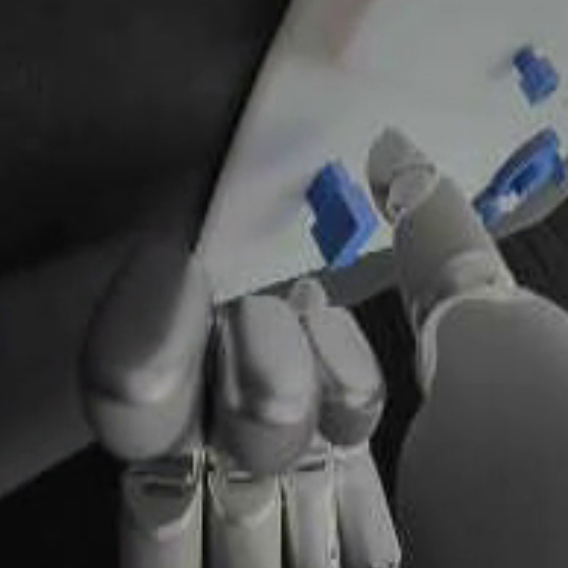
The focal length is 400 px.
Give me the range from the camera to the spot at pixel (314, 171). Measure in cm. 14.0
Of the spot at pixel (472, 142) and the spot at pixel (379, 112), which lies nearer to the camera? spot at pixel (379, 112)
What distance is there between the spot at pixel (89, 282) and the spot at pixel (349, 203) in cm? 8.9
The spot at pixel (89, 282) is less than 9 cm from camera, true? No.
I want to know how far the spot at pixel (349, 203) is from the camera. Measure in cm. 13.0
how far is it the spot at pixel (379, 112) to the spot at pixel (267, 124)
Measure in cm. 4.2
